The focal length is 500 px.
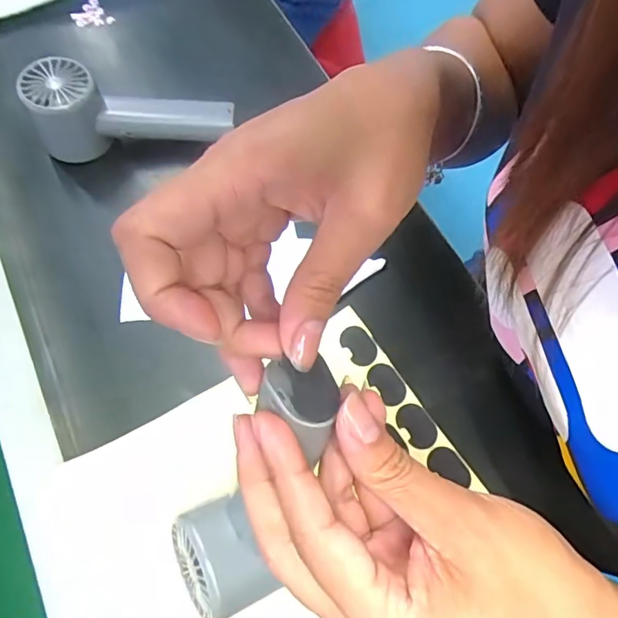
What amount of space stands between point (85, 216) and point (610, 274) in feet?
1.237

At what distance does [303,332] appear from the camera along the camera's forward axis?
0.171 metres

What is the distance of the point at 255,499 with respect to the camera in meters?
0.175

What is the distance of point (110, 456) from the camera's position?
1.024 ft

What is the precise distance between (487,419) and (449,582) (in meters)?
0.211

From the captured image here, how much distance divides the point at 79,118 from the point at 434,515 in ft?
1.229

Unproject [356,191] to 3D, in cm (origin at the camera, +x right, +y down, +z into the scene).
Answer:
(1.5, -3.7, 15.7)

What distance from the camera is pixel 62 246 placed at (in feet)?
1.315

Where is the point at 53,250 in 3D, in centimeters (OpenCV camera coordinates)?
(-20.0, -4.6, 39.7)

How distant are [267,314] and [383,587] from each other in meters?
0.105

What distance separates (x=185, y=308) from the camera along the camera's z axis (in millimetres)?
153

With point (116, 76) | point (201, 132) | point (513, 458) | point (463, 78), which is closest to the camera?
point (463, 78)

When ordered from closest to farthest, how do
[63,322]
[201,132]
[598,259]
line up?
[598,259] < [63,322] < [201,132]

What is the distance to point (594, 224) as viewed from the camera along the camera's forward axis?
0.195 meters

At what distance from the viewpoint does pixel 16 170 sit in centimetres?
41.3

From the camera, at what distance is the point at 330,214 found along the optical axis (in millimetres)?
164

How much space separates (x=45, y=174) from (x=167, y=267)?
33.3 centimetres

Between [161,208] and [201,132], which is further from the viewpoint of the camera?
[201,132]

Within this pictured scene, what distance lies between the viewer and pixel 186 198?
0.144 m

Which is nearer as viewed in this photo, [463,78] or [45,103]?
[463,78]

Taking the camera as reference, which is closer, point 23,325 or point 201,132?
point 23,325

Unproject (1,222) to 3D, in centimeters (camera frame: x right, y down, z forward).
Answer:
(-24.0, -6.7, 39.6)

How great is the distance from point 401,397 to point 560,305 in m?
0.138
